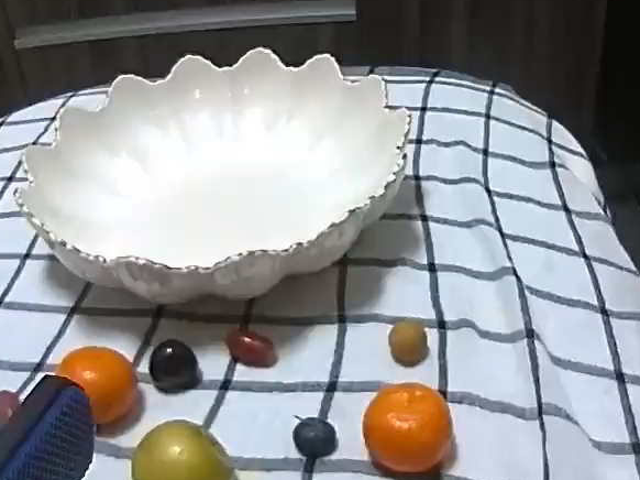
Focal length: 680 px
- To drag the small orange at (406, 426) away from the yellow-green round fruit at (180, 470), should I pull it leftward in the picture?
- No
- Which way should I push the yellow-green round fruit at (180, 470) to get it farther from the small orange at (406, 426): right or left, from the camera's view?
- Left
